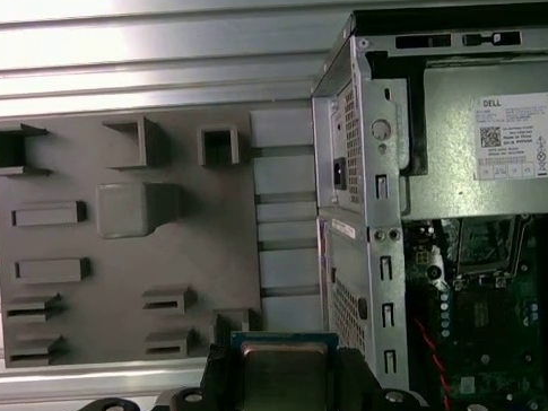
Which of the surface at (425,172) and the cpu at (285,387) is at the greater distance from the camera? The surface at (425,172).
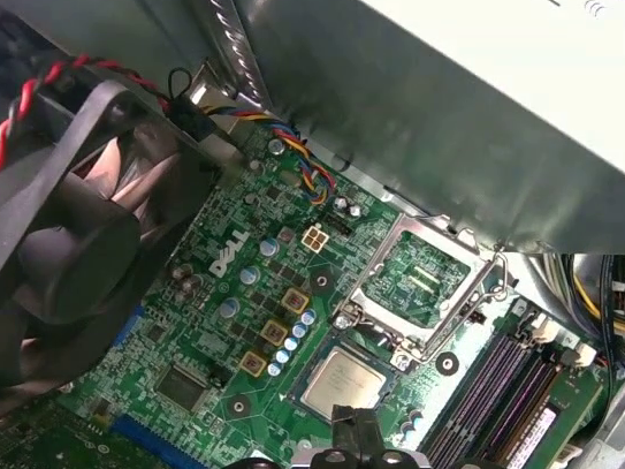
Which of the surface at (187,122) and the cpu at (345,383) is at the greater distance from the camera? The cpu at (345,383).
